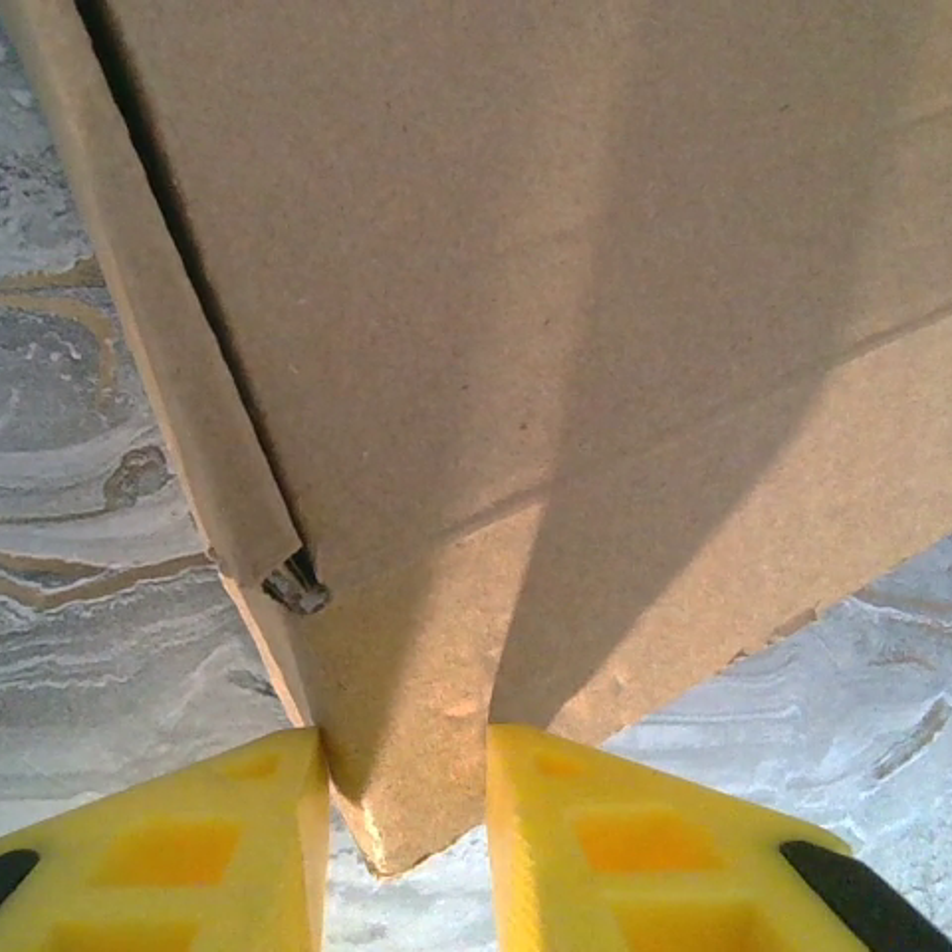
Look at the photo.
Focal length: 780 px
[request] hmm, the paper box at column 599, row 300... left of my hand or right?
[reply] Right
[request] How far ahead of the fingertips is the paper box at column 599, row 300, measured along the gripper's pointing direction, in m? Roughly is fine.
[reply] 0.03 metres
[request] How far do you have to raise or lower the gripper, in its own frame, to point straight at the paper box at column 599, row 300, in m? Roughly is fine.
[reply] 0.05 metres up
